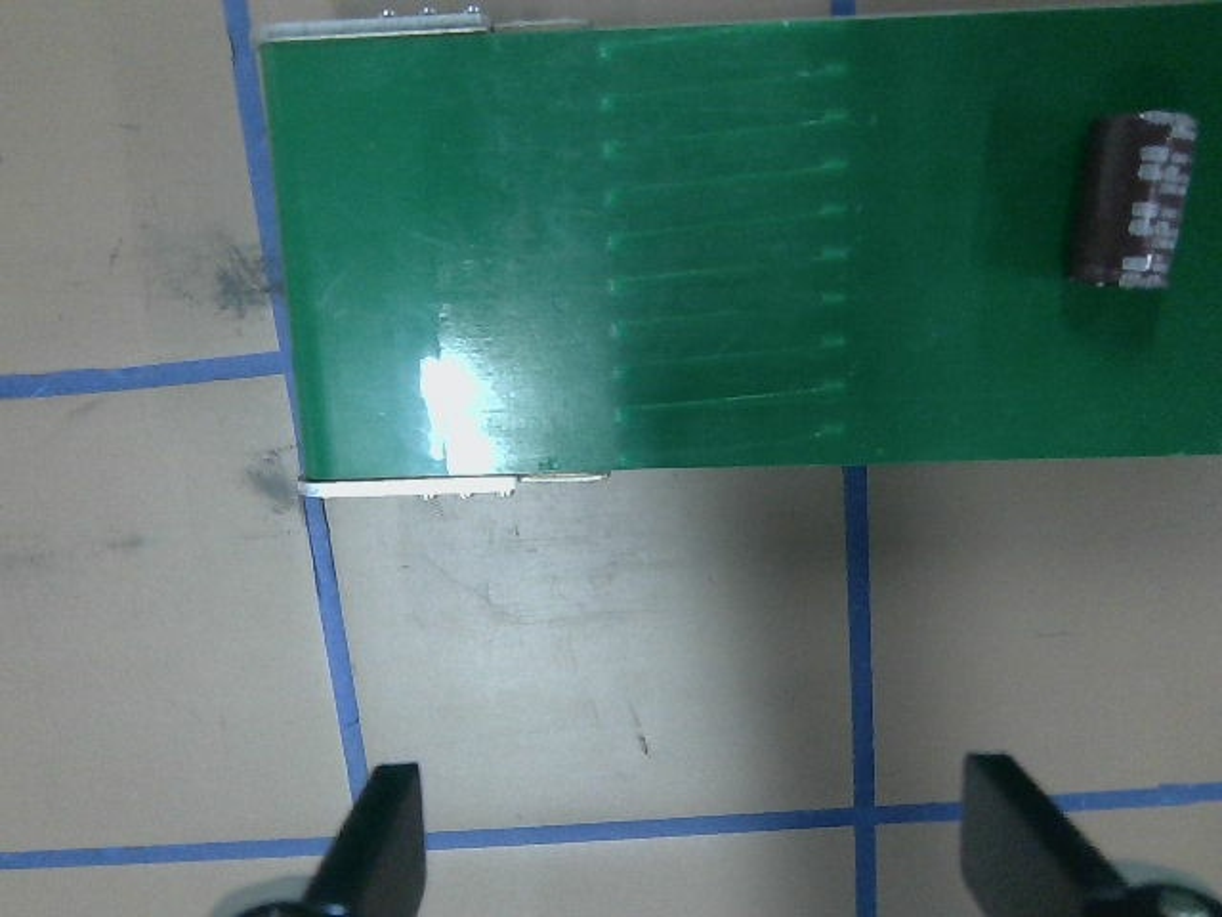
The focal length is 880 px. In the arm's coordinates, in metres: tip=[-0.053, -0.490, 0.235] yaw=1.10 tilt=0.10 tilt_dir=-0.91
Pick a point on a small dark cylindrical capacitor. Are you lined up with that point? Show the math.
Small dark cylindrical capacitor: at (1138, 161)
Where the gripper would land: (666, 485)
Offset right in the image ~ 0.154 m
Offset up in the image ~ 0.127 m
Image right, in the arm's axes = (cos(yaw), sin(yaw)) = (cos(1.10), sin(1.10)) = (0.454, 0.891)
Image up, in the arm's axes = (-sin(yaw), cos(yaw)) = (-0.891, 0.454)
Move = offset right * image right + offset up * image up = 0.154 * (0.454, 0.891) + 0.127 * (-0.891, 0.454) = (-0.043, 0.195) m
Goal = tip + move = (-0.053, -0.490) + (-0.043, 0.195) = (-0.096, -0.295) m
Length of the move = sqrt((-0.043)**2 + 0.195**2) = 0.200 m
Lined up (within 0.02 m)? 0.200 >= 0.02, so no
